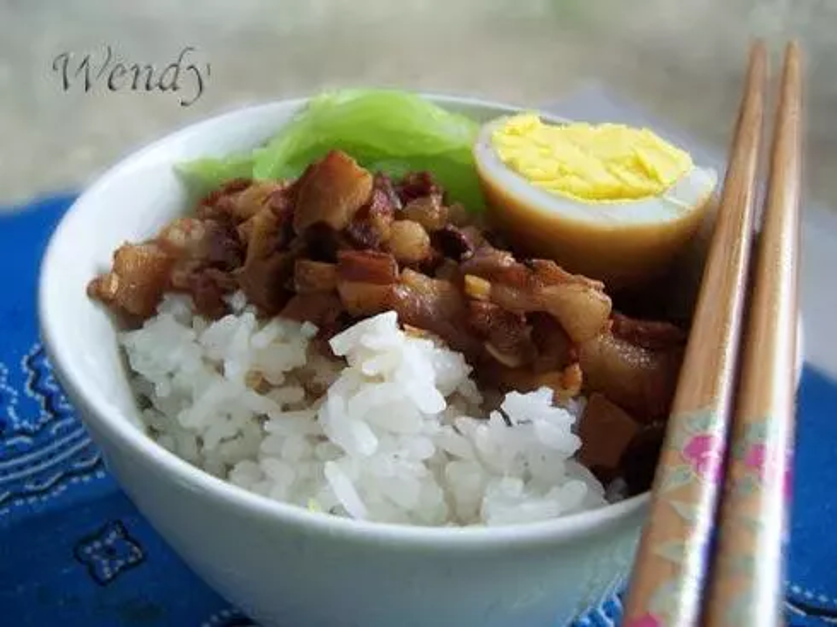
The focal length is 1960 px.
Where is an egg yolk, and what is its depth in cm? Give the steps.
Position in the image: (590, 159)
Opposite edges: (492, 142), (685, 173)
Size in pixels = √((685 − 492)² + (173 − 142)²) = 195 px
Actual size ≈ 3.7 cm
Depth = focal length × actual size / size in pixels = 1960 × 3.7 / 195 = 37.2 cm
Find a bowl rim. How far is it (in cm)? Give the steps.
Position in the image: (228, 491)
Opposite edges: (48, 245), (581, 537)
Size in pixels = √((581 − 48)² + (537 − 245)²) = 608 px
Actual size ≈ 9.5 cm
Depth = focal length × actual size / size in pixels = 1960 × 9.5 / 608 = 30.6 cm
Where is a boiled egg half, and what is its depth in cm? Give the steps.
Position in the image: (591, 195)
Opposite edges: (475, 161), (701, 224)
Size in pixels = √((701 − 475)² + (224 − 161)²) = 235 px
Actual size ≈ 4.3 cm
Depth = focal length × actual size / size in pixels = 1960 × 4.3 / 235 = 35.9 cm
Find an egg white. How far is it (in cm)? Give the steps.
Position in the image: (593, 210)
Opposite edges: (479, 171), (699, 207)
Size in pixels = √((699 − 479)² + (207 − 171)²) = 223 px
Actual size ≈ 4.1 cm
Depth = focal length × actual size / size in pixels = 1960 × 4.1 / 223 = 36.0 cm
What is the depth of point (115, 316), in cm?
36.5
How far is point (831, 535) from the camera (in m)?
0.385
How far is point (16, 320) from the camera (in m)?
0.434
